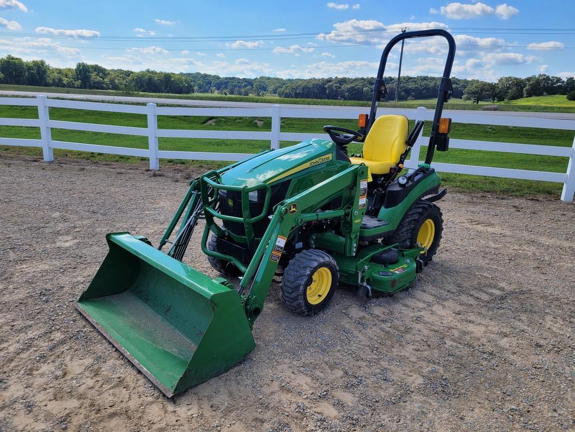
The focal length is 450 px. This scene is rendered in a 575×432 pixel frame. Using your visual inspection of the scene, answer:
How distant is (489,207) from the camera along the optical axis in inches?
306

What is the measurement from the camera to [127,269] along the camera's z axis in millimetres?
3889

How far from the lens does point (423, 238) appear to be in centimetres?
504

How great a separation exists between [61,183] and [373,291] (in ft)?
21.7

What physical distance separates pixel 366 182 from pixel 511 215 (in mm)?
4328

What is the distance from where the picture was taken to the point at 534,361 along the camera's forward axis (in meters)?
3.33

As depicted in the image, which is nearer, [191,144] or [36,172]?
[36,172]

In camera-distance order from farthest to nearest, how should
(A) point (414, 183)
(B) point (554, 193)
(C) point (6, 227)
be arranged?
(B) point (554, 193)
(C) point (6, 227)
(A) point (414, 183)

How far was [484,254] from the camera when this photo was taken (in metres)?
5.56

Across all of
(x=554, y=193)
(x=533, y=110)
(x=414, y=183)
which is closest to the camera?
(x=414, y=183)

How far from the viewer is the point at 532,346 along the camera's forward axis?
353 centimetres

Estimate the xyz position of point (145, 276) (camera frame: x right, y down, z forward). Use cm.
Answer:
(-122, 52, 387)

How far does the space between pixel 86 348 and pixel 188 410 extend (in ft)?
3.47

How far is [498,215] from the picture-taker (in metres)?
7.29

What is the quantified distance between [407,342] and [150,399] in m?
1.94

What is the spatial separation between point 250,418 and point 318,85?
3567cm

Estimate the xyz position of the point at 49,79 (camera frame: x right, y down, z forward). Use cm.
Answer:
(-2465, -1411, 4662)

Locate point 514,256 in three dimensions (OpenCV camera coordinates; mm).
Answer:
(2782, 500, 5523)

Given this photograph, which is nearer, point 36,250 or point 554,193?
point 36,250

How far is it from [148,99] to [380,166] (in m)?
26.0

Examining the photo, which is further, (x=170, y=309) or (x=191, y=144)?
(x=191, y=144)

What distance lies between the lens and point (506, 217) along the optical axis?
7.14 metres

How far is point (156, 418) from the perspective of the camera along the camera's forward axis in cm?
260
